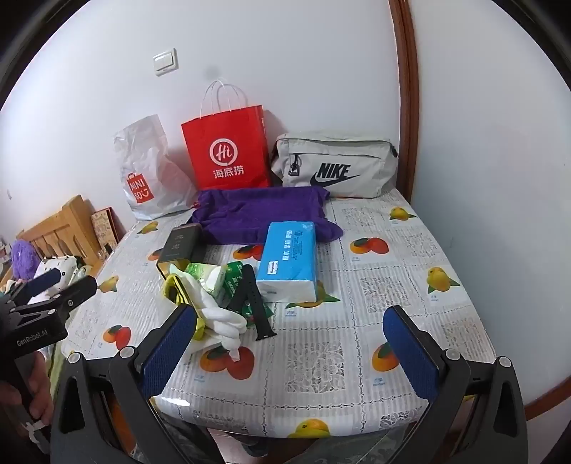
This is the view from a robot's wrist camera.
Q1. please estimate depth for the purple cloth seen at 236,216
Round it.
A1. Roughly 58 cm

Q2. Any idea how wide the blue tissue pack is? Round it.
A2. Roughly 9 cm

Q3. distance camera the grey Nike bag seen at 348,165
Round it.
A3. Roughly 57 cm

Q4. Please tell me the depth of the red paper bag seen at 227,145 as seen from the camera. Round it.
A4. Roughly 57 cm

